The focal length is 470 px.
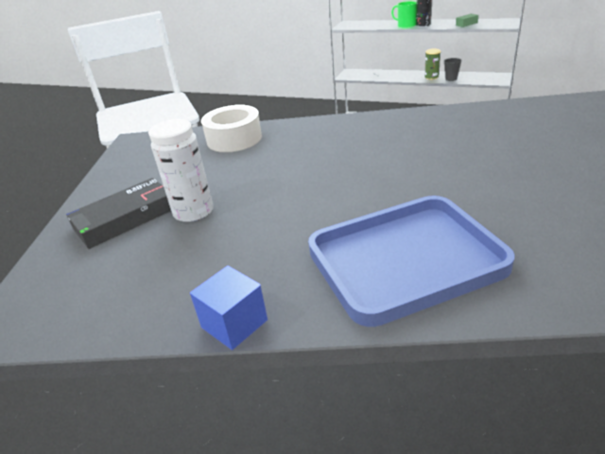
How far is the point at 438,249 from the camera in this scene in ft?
1.97

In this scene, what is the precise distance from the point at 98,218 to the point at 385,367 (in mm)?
1082

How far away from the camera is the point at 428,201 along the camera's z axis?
0.66 m

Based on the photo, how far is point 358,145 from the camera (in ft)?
2.83

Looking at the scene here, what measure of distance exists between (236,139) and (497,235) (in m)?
0.49

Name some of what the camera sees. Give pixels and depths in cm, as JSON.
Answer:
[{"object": "block", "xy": [230, 306], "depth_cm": 48.1}, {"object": "jar", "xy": [181, 169], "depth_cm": 65.6}, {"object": "box", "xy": [119, 212], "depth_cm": 70.2}]

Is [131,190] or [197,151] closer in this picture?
[197,151]

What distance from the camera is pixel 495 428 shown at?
1299 mm

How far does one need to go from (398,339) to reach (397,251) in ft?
0.47

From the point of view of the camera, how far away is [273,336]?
1.687 feet

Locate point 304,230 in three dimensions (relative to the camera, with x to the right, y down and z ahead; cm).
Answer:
(0.3, 0.5, 66.7)

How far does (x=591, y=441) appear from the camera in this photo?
49.02 inches

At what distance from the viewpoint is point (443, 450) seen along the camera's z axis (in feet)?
4.15

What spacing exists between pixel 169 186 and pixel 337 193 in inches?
9.88

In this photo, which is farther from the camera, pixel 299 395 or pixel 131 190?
pixel 299 395

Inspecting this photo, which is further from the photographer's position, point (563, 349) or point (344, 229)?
point (344, 229)

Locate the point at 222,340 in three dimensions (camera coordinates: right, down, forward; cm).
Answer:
(-8.6, 12.3, 51.0)

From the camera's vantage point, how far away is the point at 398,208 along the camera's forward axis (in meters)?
0.65
